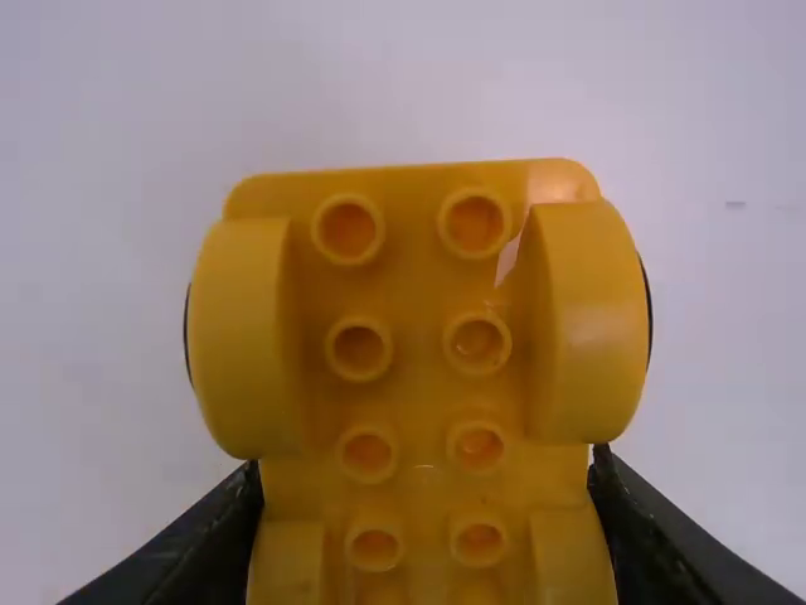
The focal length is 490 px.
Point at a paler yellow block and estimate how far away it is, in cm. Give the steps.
Location: (418, 339)
Edge pixels: (194, 381), (642, 381)
Size in pixels = 642 - 194 = 448 px
Physical size ~ 6.1 cm
Depth = focal length * physical size / size in pixels = 490 * 6.1 / 448 = 6.7 cm
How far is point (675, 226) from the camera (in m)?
0.167
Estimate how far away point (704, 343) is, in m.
0.172
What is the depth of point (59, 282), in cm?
18.7
